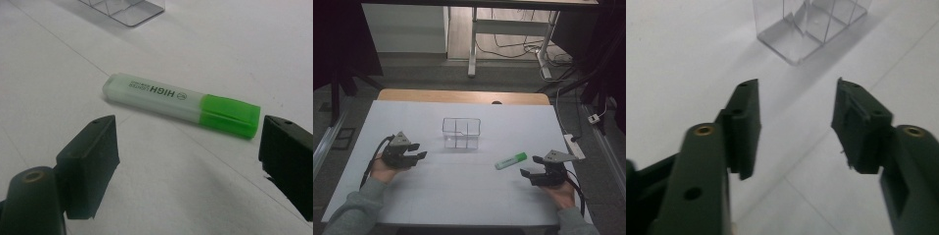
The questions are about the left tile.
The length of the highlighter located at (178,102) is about 11.7 centimeters.
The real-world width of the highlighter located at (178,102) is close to 2.2 centimeters.
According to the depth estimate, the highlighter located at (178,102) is 15.4 centimeters from the camera.
